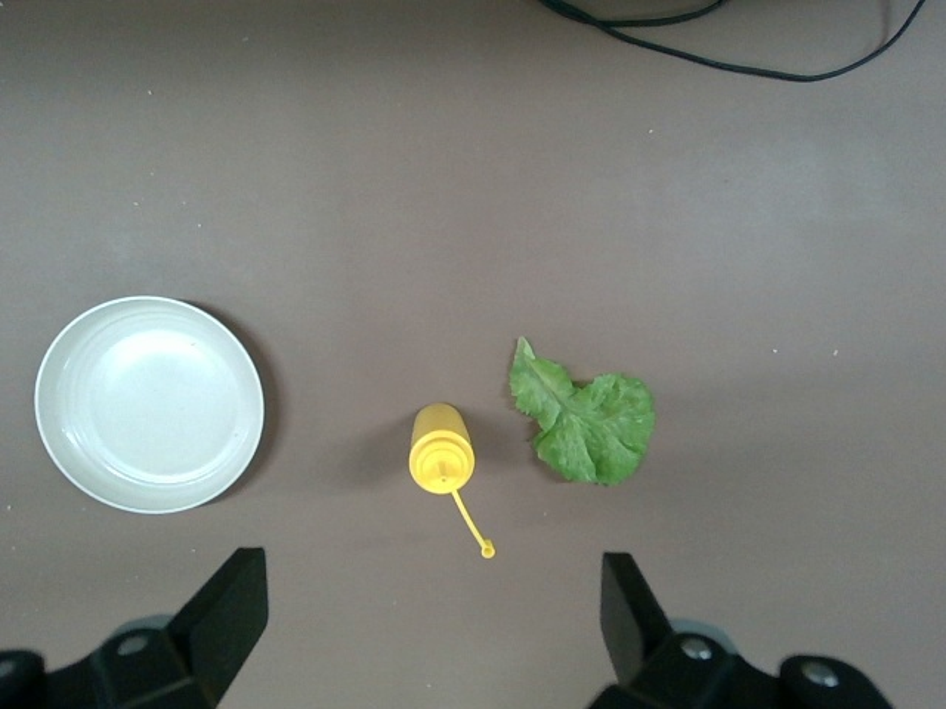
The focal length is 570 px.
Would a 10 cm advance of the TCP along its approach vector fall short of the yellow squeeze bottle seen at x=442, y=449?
Yes.
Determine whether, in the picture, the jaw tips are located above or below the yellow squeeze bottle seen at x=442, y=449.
Below.
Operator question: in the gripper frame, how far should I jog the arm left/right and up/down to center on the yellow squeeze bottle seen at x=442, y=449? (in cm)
Left: 1.1 cm, then down: 3.4 cm.
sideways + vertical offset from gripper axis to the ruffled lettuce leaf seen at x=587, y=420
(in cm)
Right: 12.1 cm, then down: 4.6 cm.
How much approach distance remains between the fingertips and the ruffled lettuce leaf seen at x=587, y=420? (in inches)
~15.1 in.
